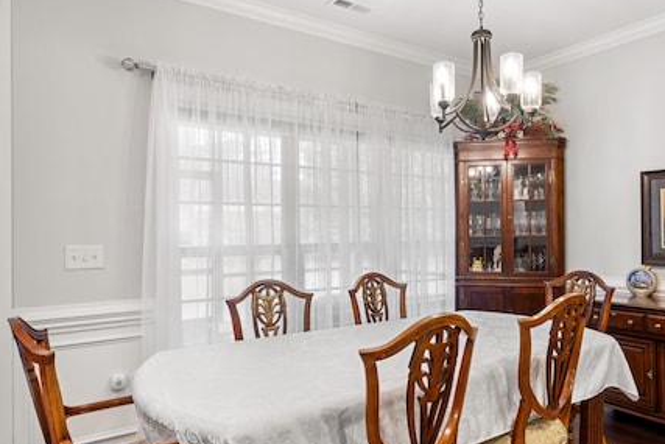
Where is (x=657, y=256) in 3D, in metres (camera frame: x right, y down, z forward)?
(2.35, 0.24, 3.43)

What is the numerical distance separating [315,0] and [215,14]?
0.65 meters

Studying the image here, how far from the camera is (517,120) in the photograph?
9.18 feet

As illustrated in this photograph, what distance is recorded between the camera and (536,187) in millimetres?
4116

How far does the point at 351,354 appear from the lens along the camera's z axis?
2.18m

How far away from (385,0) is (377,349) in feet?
9.02

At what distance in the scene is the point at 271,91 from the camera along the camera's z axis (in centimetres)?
358

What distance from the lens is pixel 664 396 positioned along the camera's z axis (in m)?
2.98

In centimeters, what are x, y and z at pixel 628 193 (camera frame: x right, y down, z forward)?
(227, -22, 370)

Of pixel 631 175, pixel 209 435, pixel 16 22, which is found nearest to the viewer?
pixel 209 435

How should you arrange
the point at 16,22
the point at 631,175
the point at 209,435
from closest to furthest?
1. the point at 209,435
2. the point at 16,22
3. the point at 631,175

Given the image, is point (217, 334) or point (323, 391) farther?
point (217, 334)

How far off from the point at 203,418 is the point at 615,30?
391 cm

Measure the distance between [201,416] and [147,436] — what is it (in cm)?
37

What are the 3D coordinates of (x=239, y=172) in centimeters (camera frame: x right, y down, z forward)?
(-59, -32, 342)

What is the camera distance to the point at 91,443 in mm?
3016

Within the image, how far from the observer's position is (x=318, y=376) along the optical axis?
186cm

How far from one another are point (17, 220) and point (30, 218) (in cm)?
5

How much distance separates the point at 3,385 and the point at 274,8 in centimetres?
274

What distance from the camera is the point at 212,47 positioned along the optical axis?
3.45 m

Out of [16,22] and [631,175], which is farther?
[631,175]

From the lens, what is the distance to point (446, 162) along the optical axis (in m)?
4.39

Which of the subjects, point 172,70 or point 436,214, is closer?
point 172,70
